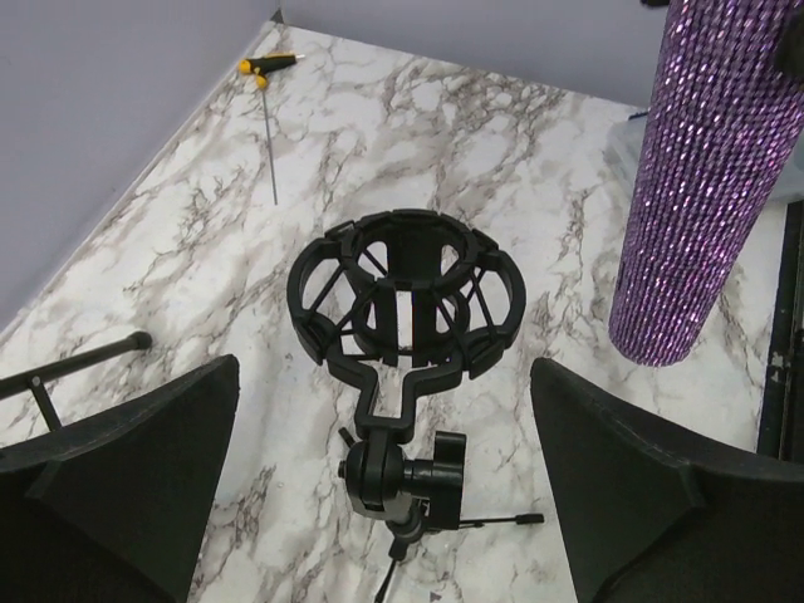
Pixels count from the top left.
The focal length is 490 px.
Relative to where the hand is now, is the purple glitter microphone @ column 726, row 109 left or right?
Right
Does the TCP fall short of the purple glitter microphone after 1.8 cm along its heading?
Yes
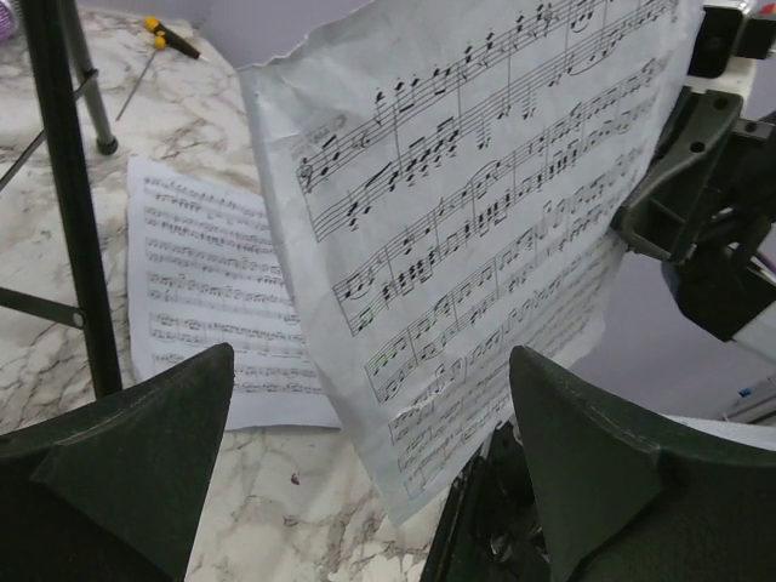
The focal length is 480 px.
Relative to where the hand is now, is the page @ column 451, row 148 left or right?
Right
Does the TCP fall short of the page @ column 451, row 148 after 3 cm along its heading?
Yes
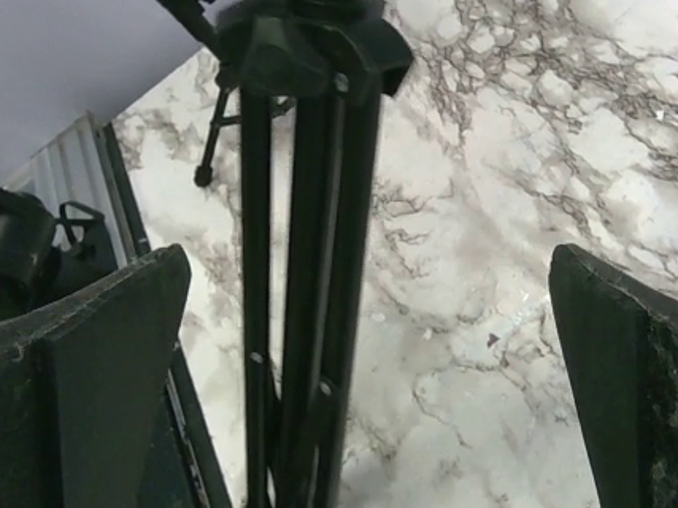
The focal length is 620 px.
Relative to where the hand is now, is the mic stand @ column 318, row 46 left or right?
Left
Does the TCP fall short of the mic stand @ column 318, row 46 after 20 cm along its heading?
No
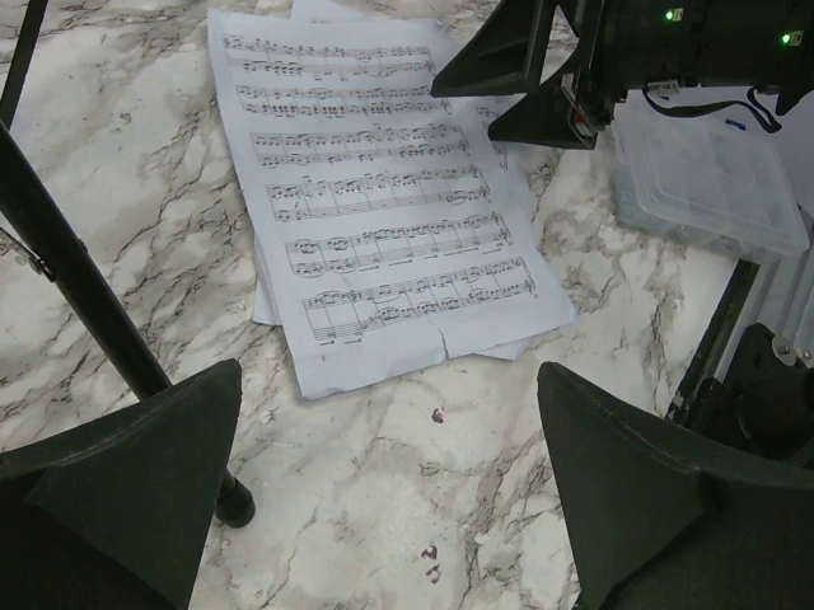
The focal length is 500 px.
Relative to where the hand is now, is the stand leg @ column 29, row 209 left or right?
Left
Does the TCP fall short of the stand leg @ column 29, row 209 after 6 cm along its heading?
No
